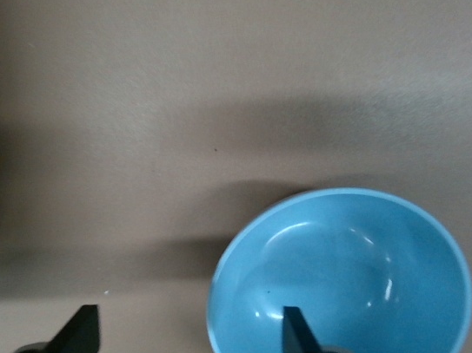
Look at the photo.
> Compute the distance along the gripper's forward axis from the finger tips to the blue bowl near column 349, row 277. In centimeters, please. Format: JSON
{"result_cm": 5.0}
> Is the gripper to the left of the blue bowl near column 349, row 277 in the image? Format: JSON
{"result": true}
